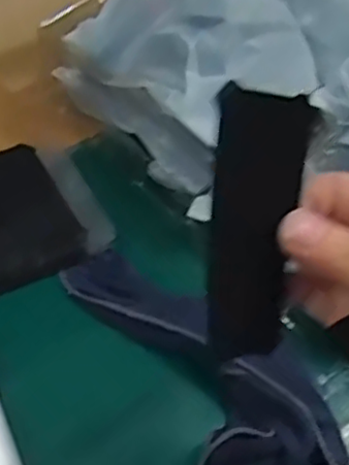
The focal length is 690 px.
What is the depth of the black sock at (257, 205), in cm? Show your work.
Edge pixels: (270, 93), (252, 353)
Actual size ≈ 9.7 cm
Apparent size = √((270 - 252)² + (353 - 93)²) = 261 px
Distance = focal length · actual size / apparent size = 690 · 9.7 / 261 = 25.6 cm
